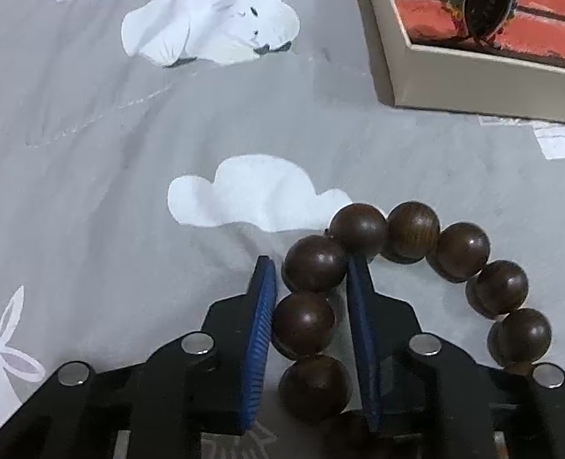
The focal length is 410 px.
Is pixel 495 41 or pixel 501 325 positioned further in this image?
pixel 495 41

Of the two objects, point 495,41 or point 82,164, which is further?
point 495,41

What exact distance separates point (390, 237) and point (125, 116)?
0.424ft

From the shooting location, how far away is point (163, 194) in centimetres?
15.4

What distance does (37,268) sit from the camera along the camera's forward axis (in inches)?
5.31

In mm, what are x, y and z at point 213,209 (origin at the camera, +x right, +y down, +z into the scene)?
(-26, -7, 151)

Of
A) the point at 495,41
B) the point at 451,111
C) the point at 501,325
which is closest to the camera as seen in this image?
the point at 501,325

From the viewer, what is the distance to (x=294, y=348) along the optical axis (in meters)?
0.116

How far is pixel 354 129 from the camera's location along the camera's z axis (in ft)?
0.574

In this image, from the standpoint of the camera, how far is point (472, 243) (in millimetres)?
128

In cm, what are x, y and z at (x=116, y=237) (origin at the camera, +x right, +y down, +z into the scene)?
(-6.2, 0.4, 14.4)

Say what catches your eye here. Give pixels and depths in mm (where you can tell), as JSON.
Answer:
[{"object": "grey bedspread", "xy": [98, 116], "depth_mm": 176}, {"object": "wooden bead bracelet", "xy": [415, 268]}]

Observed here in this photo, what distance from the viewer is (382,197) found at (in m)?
0.156

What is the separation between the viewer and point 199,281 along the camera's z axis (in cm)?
13.6

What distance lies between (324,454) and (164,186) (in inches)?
4.40

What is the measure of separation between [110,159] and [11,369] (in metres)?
0.096

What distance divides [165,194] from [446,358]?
0.118 metres

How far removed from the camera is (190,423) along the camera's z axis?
6.3 cm
